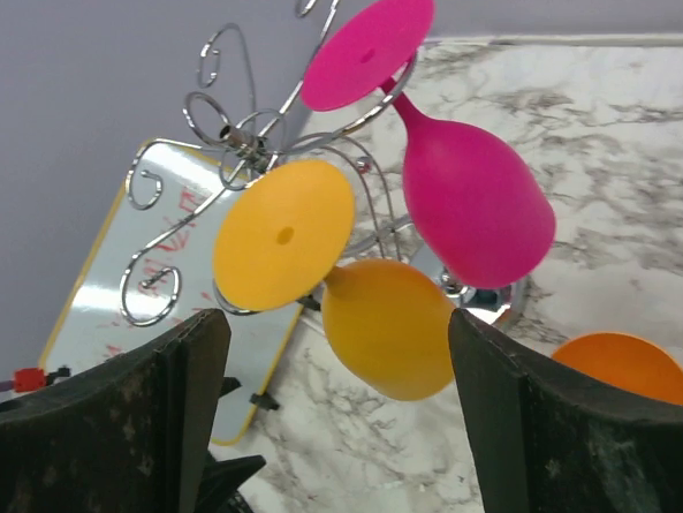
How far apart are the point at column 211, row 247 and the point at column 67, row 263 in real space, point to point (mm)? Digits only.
247
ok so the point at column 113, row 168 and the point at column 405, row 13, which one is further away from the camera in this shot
point at column 113, row 168
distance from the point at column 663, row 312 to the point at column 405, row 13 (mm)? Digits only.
352
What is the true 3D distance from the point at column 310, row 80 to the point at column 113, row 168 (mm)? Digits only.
562
